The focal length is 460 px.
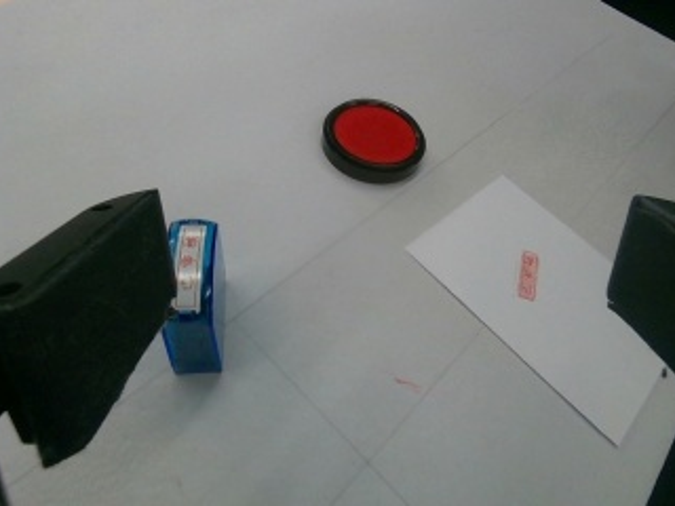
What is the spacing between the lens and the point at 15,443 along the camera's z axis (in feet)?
0.61

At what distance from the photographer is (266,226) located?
0.26 meters

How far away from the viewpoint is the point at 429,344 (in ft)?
0.77

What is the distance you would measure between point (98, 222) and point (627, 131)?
41.9 centimetres

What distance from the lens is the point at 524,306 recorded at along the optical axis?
0.841ft

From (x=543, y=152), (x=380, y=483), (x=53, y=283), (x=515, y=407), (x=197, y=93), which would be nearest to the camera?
(x=53, y=283)

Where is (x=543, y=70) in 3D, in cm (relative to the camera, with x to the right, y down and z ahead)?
(18.6, -16.4, 40.1)

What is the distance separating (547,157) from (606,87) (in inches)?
5.40

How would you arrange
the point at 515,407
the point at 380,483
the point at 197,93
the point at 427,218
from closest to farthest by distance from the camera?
the point at 380,483 → the point at 515,407 → the point at 427,218 → the point at 197,93

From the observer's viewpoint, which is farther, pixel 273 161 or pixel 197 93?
pixel 197 93

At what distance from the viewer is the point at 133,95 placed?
0.992 feet

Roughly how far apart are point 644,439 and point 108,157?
12.94 inches

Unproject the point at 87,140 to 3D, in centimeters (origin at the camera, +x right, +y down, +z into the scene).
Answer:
(-14.7, -6.6, 27.6)

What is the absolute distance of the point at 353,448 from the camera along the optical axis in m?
0.20

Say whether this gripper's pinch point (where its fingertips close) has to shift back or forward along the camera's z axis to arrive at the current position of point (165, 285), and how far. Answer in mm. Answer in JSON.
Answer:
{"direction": "back", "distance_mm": 17}

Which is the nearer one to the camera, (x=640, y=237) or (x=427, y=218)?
(x=640, y=237)

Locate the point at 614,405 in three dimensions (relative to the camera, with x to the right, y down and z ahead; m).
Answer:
(0.145, 0.080, 0.231)

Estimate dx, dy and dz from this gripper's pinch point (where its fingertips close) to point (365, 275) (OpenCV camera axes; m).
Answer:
(0.006, 0.017, 0.146)

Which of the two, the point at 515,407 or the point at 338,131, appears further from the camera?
the point at 338,131

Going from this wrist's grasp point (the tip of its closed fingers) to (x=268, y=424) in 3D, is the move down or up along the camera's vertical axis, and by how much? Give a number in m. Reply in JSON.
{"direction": "down", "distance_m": 0.080}

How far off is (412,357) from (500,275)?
8.0 centimetres

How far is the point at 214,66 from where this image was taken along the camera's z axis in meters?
0.33

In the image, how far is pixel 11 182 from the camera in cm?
25.1

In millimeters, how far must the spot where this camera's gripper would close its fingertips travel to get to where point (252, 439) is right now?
132

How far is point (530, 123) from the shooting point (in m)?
0.35

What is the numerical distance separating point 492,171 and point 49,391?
0.30 m

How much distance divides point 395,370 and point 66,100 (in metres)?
0.26
